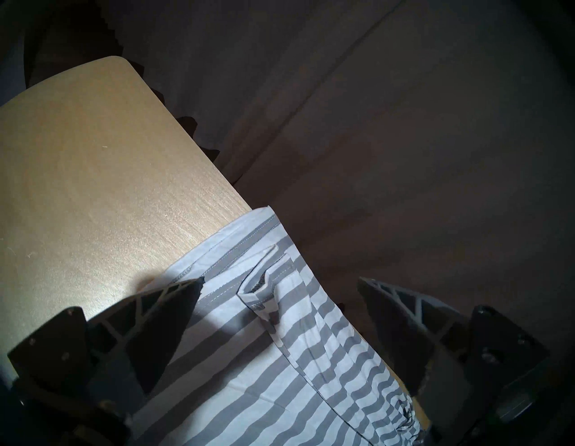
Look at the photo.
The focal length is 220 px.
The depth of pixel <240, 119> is 85.8 centimetres.
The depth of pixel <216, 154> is 108.1 centimetres.
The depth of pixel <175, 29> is 75.7 centimetres.
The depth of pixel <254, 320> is 21.0 centimetres.
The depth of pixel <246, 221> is 23.9 centimetres.
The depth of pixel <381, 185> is 70.1 centimetres.
